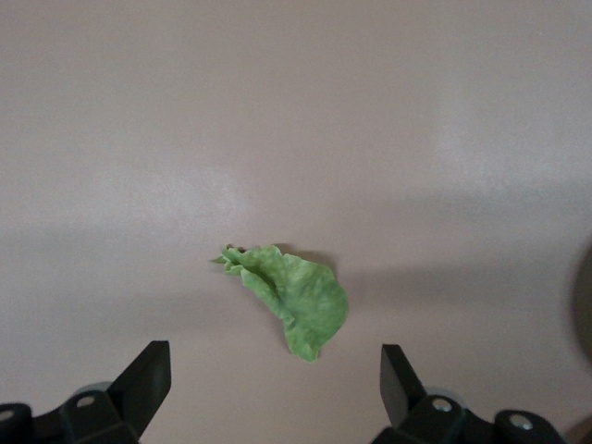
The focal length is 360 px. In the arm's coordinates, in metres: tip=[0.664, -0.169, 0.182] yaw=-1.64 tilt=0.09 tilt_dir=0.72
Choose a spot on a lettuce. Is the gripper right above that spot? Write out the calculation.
Lettuce: pixel (292, 295)
Going straight down, the gripper lands at: (298, 291)
Error right in the image ≈ -0.005 m
Error up in the image ≈ -0.003 m
Image right, in the arm's axes = (cos(yaw), sin(yaw)) = (cos(-1.64), sin(-1.64)) = (-0.069, -0.998)
Image up, in the arm's axes = (-sin(yaw), cos(yaw)) = (0.998, -0.069)
Move = error right × image right + error up × image up = -0.005 × (-0.069, -0.998) + (-0.003) × (0.998, -0.069) = (-0.003, 0.005) m
Target = tip + move = (0.664, -0.169) + (-0.003, 0.005) = (0.661, -0.164) m
Length of the move = √((-0.003)² + 0.005²) = 0.006 m
Lined up (within 0.02 m)? 0.006 < 0.02, so yes
